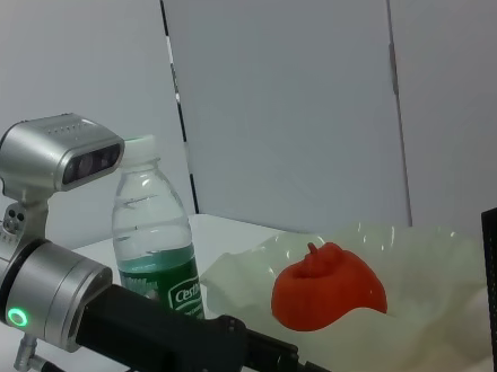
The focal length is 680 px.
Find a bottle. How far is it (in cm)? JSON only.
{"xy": [153, 229], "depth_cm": 49.6}
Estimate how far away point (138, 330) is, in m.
0.374
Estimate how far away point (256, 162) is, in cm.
87.0
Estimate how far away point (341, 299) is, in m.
0.498
